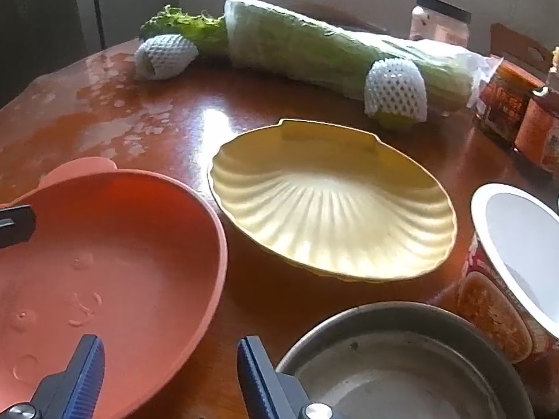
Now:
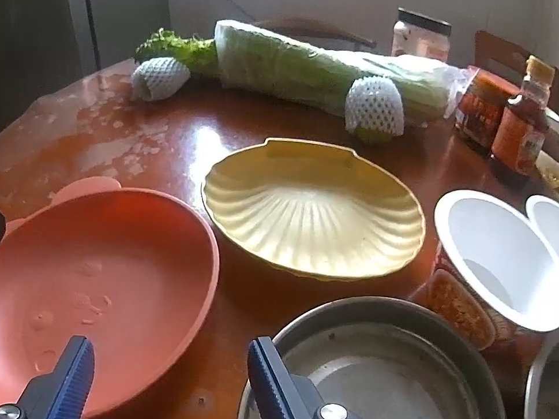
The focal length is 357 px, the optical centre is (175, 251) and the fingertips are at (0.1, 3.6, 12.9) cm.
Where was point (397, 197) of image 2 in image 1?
[425, 188]
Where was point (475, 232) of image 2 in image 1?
[511, 231]
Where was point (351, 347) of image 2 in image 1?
[375, 359]
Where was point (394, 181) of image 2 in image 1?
[422, 171]
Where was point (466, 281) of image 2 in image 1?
[507, 287]
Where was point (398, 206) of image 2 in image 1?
[427, 198]
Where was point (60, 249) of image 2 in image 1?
[48, 237]
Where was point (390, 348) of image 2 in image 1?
[418, 361]
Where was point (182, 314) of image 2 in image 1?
[184, 316]
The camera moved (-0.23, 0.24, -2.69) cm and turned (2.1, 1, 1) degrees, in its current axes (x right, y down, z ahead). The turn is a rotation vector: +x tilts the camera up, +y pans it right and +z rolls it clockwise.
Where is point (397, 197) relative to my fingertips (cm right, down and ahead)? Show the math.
Match in image 1: (425, 188)
Lens distortion: too large to triangulate
Depth by eye ≈ 22.0 cm
Right of the camera ≈ 16.1 cm
Down from the camera ≈ -4.0 cm
From the fingertips = (right, down, depth) − fingertips = (16.1, -4.0, 22.0) − (0.1, 3.6, 12.9) = (16.0, -7.6, 9.1) cm
Is that point where the fingertips would close? no
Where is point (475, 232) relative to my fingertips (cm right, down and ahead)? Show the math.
Match in image 1: (511, 231)
Lens distortion: too large to triangulate
Depth by eye ≈ 17.3 cm
Right of the camera ≈ 19.8 cm
Down from the camera ≈ -1.3 cm
From the fingertips = (right, down, depth) − fingertips = (19.8, -1.3, 17.3) − (0.1, 3.6, 12.9) = (19.7, -4.9, 4.4) cm
Is that point where the fingertips would close? no
